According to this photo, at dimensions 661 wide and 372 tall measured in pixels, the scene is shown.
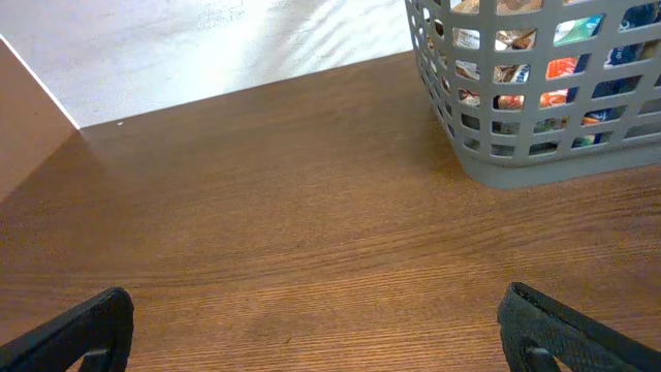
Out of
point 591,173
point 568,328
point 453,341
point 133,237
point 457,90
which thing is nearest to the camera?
point 568,328

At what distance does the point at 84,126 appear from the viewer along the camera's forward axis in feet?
2.184

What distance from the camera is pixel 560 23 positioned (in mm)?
184

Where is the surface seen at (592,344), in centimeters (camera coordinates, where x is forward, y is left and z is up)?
(6.2, -4.9, -2.9)

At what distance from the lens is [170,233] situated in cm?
36.5

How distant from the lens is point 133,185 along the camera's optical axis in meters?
0.457

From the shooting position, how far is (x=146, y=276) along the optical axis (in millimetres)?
325

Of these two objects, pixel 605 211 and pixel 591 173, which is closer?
pixel 605 211

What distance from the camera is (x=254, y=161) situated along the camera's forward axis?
1.402 ft

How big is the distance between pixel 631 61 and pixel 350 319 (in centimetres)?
24.7

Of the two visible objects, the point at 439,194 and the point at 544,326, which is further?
the point at 439,194

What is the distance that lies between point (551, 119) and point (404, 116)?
200mm

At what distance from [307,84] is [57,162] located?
0.450 m

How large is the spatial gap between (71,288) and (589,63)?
475 mm

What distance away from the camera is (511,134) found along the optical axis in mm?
250

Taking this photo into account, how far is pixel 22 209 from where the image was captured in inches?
18.92

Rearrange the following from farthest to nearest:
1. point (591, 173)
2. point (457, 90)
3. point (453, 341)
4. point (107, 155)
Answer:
point (107, 155)
point (591, 173)
point (457, 90)
point (453, 341)

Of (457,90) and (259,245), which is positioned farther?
(259,245)

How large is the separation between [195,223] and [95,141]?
38.1cm

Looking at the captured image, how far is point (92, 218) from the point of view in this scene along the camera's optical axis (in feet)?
1.381

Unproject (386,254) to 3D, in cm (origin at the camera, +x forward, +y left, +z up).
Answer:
(28.0, -4.6, -5.7)

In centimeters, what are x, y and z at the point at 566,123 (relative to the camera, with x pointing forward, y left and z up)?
(23.8, -16.9, 4.5)

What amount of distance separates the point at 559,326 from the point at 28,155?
2.492ft
